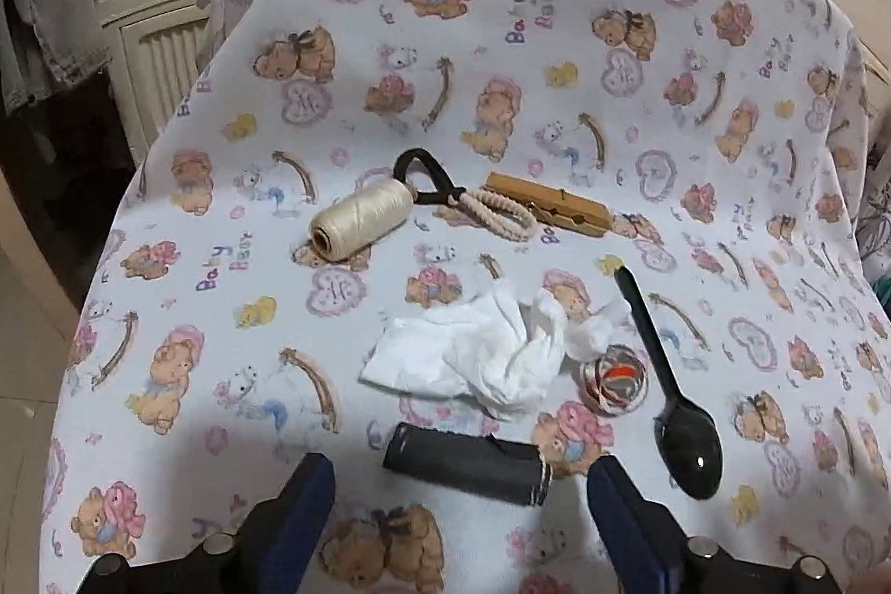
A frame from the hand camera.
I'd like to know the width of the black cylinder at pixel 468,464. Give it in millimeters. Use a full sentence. Measured across, the black cylinder at pixel 468,464 comes to 17 mm.
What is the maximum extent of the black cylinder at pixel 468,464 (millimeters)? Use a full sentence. The physical length of the black cylinder at pixel 468,464 comes to roughly 50 mm.
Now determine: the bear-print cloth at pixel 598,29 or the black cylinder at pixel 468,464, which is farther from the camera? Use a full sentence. Of the bear-print cloth at pixel 598,29 and the black cylinder at pixel 468,464, the more remote from the camera is the bear-print cloth.
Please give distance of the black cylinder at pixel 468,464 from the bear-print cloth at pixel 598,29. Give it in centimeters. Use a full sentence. The real-world distance between the black cylinder at pixel 468,464 and the bear-print cloth at pixel 598,29 is approximately 21.4 cm.
